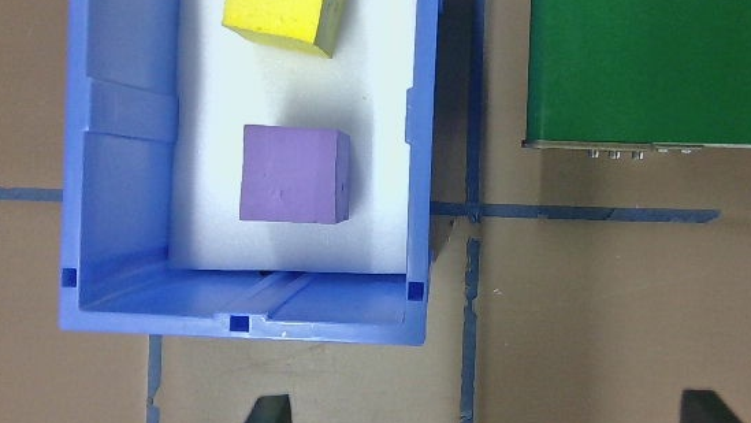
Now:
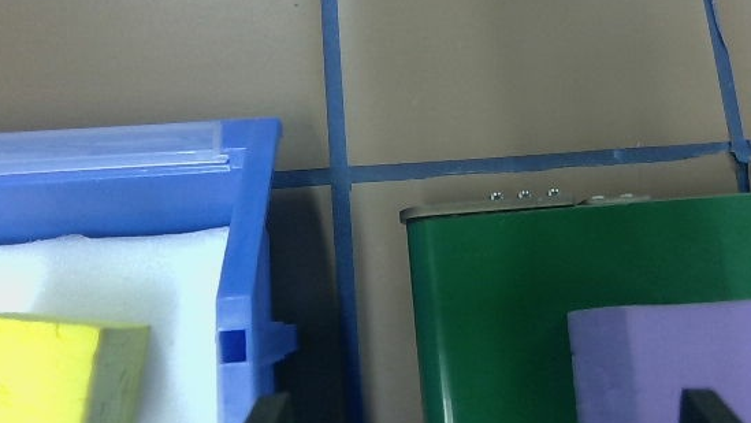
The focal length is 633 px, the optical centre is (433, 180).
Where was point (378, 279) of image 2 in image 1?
out of view
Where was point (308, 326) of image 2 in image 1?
[449, 1]
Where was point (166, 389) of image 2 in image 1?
[357, 18]
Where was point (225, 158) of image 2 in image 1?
out of view
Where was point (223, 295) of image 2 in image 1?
out of view
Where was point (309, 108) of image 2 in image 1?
out of view
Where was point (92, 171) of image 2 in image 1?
out of view
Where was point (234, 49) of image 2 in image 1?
out of view
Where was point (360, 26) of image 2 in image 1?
out of view
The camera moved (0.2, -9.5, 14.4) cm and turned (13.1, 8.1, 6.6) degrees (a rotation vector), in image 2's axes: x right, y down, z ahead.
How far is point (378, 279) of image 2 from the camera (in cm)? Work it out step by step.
In image 1: out of view, so can't triangulate
Depth ~ 33.7 cm
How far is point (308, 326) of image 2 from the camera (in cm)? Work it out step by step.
In image 1: (449, 1)
Lens distortion: small
Without the rotation = (449, 1) rotated by (-13.1, -8.1, -6.6) degrees = (348, 154)
Shift in y = 154 - 326 = -172 px
Pixels from centre = 154 - 180 = -26 px
Depth = (focal length * move down - pixels from centre * move ahead) / shift = (633 * (-9.5) - (-26) * 14.4) / (-172) = (-6013.5 - (-374.4)) / (-172) = -5639.1 / (-172) = 32.8 cm
